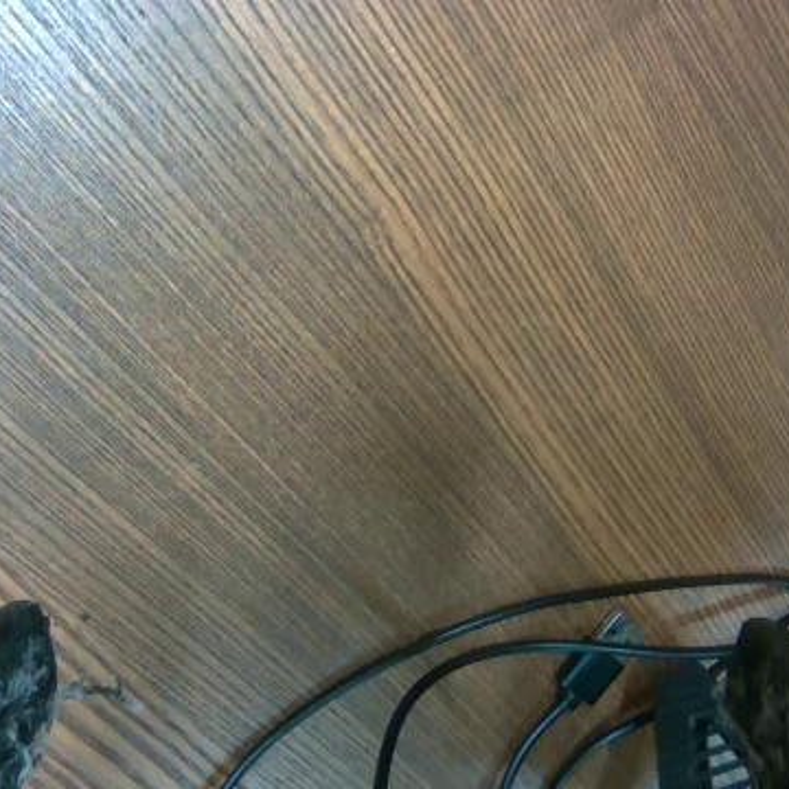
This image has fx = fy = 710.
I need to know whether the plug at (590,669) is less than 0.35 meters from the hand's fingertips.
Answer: yes
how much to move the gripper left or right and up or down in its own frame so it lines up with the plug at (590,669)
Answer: 0.061 meters right, then 0.105 meters down
